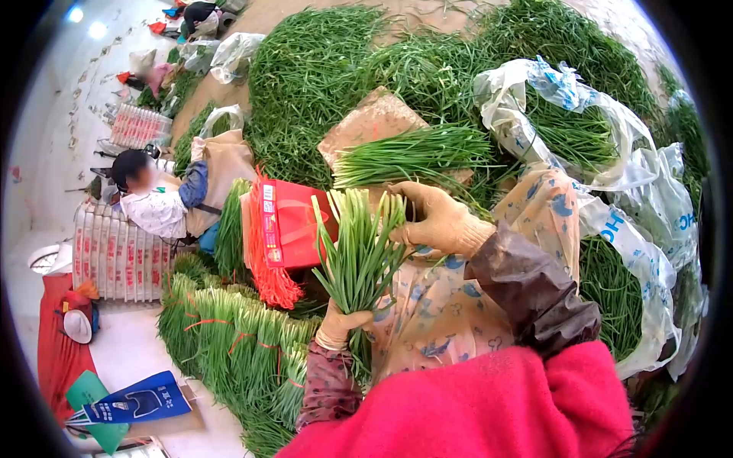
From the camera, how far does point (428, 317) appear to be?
41.0 centimetres

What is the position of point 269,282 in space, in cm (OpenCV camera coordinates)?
(-27.2, 15.3, 65.5)

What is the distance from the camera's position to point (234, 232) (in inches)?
35.73

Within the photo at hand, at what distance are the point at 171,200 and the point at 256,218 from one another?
1.817 feet

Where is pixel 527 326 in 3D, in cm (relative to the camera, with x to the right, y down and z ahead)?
(21.7, 12.3, 22.7)

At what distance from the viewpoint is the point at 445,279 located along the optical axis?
475 millimetres

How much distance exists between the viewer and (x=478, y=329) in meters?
0.286

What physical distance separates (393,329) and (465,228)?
0.953 ft

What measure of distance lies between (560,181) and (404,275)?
1.315ft

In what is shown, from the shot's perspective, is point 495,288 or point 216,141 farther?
point 216,141

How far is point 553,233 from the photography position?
12.07 inches

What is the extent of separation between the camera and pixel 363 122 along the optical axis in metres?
0.696

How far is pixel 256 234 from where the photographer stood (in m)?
0.701

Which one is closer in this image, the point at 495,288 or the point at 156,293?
the point at 495,288

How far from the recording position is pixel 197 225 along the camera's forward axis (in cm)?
100.2

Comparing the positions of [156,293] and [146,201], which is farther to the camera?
[156,293]

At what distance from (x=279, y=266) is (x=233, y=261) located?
0.427 meters

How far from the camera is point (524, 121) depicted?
50.1 centimetres

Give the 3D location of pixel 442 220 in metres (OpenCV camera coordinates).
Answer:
(0.095, -0.012, 0.257)

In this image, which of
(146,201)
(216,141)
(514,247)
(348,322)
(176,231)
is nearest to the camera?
(514,247)

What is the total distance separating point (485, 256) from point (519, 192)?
11.72 inches

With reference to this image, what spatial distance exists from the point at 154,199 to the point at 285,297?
0.801 metres

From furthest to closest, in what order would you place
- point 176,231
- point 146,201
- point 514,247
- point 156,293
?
point 156,293 → point 176,231 → point 146,201 → point 514,247
